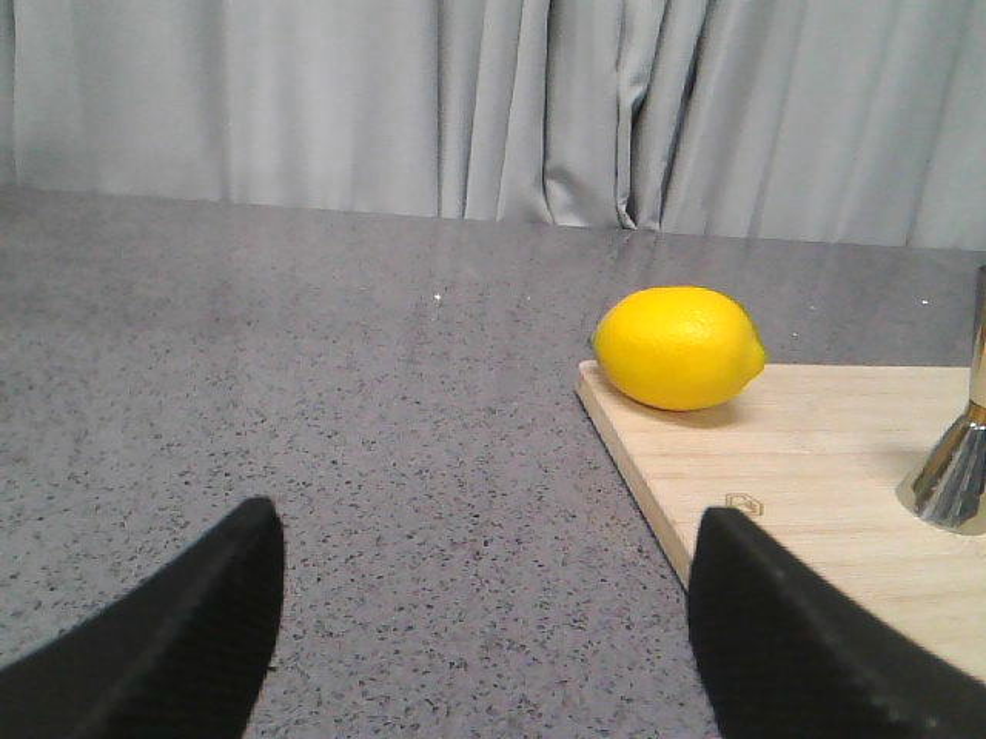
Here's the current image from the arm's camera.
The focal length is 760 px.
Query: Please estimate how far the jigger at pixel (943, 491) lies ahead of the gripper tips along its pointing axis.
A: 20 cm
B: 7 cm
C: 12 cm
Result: A
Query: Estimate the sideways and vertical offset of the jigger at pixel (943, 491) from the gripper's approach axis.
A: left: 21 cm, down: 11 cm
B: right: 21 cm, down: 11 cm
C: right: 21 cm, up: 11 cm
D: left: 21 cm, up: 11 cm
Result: B
